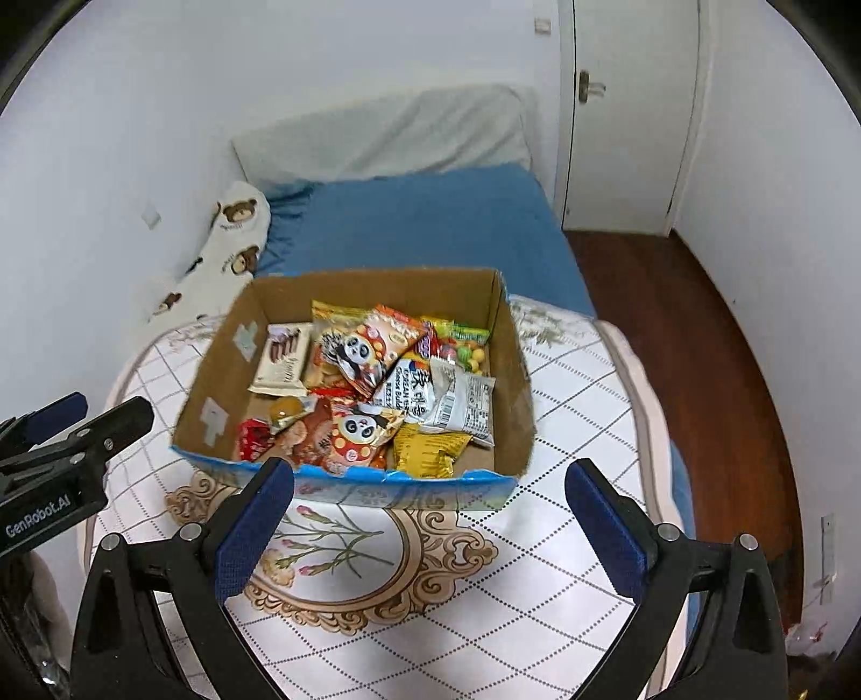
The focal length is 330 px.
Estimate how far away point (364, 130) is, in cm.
125.2
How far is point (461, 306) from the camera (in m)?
0.414
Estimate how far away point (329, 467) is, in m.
0.307
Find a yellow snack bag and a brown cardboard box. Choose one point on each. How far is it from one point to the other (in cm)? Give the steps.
Yellow snack bag: at (423, 455), depth ≈ 29.9 cm
Brown cardboard box: at (467, 295), depth ≈ 40.0 cm
Difference across the image ≈ 17.6 cm
Depth difference = 40.0 - 29.9 = 10.1 cm
Total distance = sqrt(difference across the image^2 + depth difference^2) = sqrt(17.6^2 + 10.1^2) = 20.3 cm
